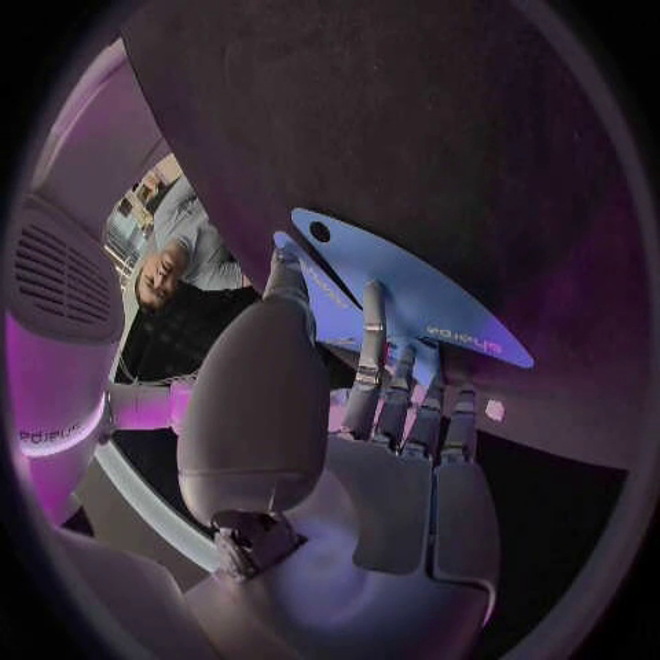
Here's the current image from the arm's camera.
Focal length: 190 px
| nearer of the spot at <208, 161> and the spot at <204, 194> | The spot at <208, 161>. |
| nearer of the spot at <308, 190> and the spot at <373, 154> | The spot at <373, 154>. |
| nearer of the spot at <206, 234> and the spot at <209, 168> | The spot at <209, 168>. |
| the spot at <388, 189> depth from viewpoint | 3 in. |
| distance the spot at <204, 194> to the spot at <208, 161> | 3 in. |
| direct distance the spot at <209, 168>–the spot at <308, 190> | 5 in. |
